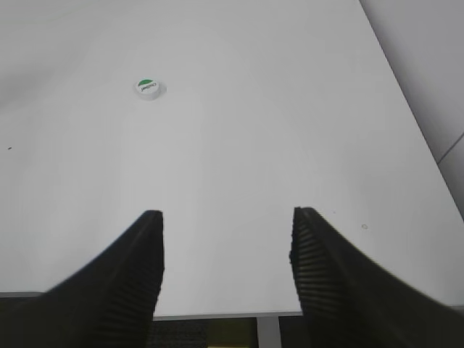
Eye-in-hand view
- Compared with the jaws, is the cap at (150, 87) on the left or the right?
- Left
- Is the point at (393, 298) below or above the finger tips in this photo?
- Below
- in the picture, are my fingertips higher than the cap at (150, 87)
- No
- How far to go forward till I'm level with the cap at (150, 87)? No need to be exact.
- Approximately 15 inches
